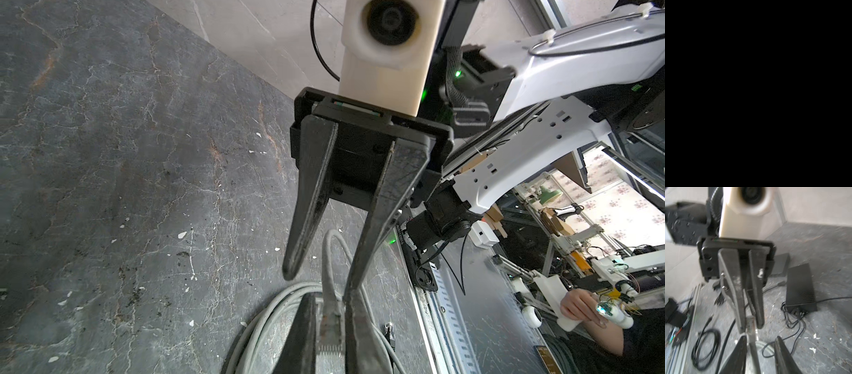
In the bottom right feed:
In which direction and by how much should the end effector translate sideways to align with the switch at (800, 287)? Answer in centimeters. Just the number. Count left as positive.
-10.5
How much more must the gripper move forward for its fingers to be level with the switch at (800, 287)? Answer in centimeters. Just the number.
17.3
